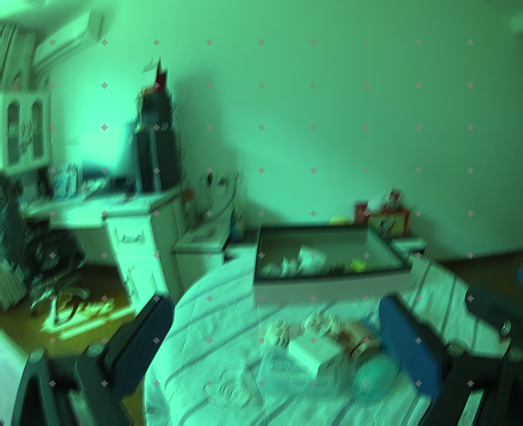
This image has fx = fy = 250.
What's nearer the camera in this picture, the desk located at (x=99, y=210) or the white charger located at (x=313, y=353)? The white charger.
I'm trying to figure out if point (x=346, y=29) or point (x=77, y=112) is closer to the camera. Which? Point (x=346, y=29).
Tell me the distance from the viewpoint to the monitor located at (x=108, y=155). About 143 cm.
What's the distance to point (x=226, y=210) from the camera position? About 162 cm.
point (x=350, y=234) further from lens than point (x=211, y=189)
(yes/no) No.
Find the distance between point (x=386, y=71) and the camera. About 132 cm.
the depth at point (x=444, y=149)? About 141 cm.
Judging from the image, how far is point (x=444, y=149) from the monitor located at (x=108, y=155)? About 239 cm.
